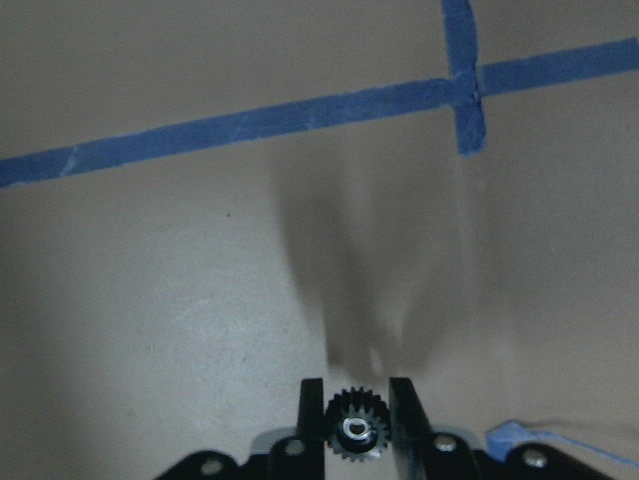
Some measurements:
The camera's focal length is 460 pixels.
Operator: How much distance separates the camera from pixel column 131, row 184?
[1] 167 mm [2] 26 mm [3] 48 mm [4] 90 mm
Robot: [1]
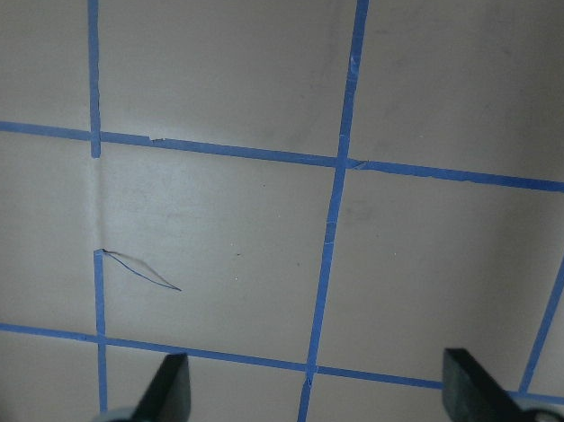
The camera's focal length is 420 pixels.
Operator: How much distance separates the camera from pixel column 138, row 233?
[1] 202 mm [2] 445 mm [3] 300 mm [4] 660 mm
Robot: [2]
